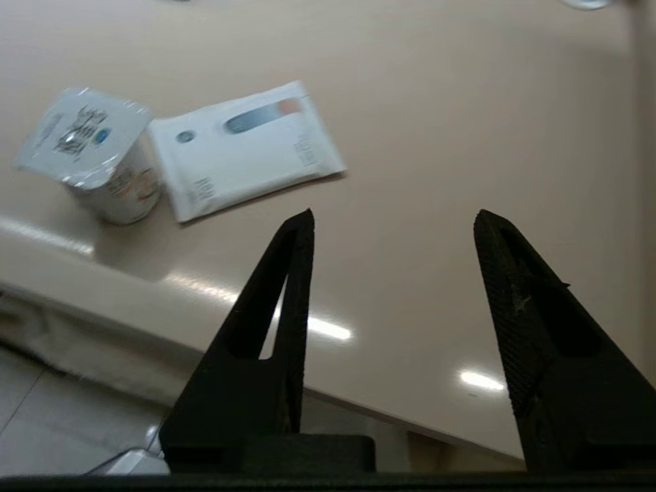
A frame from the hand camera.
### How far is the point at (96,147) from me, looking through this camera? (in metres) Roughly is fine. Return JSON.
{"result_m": 0.26}

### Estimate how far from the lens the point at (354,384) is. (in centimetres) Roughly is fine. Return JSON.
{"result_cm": 26}

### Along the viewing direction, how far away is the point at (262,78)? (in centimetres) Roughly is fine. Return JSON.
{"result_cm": 38}

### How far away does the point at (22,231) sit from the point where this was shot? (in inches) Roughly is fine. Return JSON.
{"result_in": 12}

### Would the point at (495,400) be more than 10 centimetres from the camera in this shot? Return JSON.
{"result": true}

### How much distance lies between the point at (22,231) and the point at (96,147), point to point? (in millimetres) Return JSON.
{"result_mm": 92}

